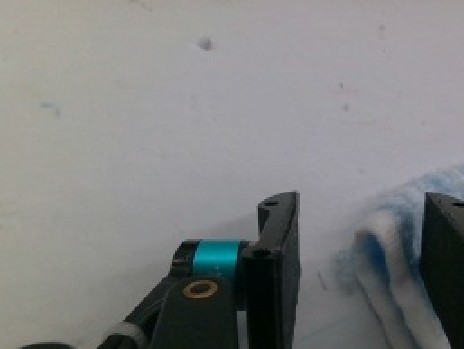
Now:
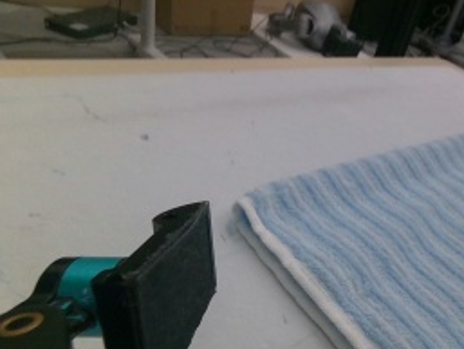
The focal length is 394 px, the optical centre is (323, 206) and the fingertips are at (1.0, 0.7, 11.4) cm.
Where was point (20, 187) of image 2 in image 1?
out of view
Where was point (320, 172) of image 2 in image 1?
out of view
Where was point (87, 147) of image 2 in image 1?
[108, 57]
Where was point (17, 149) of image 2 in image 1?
out of view
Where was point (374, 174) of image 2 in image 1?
out of view
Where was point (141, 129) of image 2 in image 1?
[202, 27]
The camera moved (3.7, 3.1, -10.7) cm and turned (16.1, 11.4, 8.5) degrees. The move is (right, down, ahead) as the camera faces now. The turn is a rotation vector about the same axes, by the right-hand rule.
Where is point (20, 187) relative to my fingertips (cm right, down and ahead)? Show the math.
In image 1: out of view, so can't triangulate
Depth ~ 19.5 cm
Right of the camera ~ -15.2 cm
Down from the camera ~ -1.0 cm
Offset = (right, down, depth) - fingertips = (-15.2, -1.0, 19.5) - (1.0, 0.7, 11.4) = (-16.2, -1.7, 8.1) cm
If I closed now, would that point be between the fingertips? no
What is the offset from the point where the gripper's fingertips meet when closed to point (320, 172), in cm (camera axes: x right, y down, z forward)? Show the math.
In image 1: out of view, so can't triangulate
Depth ~ 25.5 cm
Right of the camera = (x - centre x) * depth / focal length = (320 - 323) * 25.5 / 394 = -0.2 cm
Down from the camera = (y - centre y) * depth / focal length = (172 - 206) * 25.5 / 394 = -2.2 cm
Offset = (right, down, depth) - fingertips = (-0.2, -2.2, 25.5) - (1.0, 0.7, 11.4) = (-1.2, -2.9, 14.1) cm
If I closed now, would that point be between the fingertips? no
